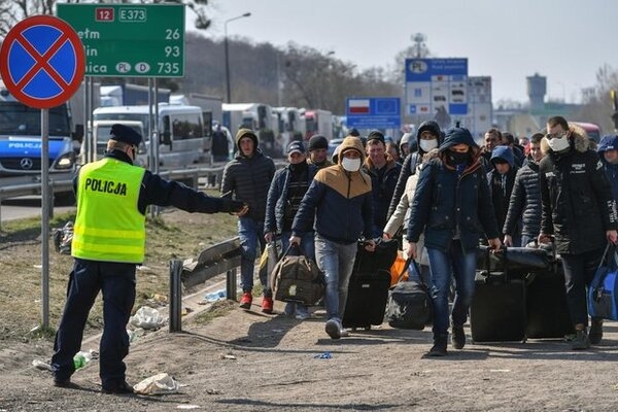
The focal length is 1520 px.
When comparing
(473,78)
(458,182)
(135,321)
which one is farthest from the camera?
(473,78)

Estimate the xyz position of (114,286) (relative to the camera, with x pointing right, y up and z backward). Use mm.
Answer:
(-1296, -540, -10117)

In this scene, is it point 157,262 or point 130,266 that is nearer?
point 130,266

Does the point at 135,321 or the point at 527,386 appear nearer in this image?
the point at 527,386

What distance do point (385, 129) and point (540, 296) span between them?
140 feet

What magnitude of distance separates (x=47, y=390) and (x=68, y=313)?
1.80 ft

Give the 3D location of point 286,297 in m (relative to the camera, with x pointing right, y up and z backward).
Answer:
(-0.19, -0.79, -13.09)

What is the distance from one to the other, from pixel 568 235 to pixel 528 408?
3.16 meters

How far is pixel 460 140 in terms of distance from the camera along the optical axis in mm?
11586

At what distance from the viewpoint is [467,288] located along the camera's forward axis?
465 inches

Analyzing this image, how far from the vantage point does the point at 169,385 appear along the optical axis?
33.0 ft

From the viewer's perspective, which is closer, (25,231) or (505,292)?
(505,292)

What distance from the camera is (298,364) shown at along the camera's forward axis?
1153cm

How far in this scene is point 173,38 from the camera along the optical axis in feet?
82.0

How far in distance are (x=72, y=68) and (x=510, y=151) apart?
4.80 meters

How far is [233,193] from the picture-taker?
1538cm

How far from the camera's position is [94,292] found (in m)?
10.3

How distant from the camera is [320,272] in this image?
13.1 m

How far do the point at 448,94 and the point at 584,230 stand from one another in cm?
3687

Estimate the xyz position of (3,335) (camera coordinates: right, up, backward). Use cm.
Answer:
(-257, -109, -1274)

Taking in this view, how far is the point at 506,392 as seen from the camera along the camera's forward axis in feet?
31.2

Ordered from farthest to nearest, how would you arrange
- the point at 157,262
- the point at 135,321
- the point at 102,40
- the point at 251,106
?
the point at 251,106 > the point at 102,40 > the point at 157,262 > the point at 135,321

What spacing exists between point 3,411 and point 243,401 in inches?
60.1
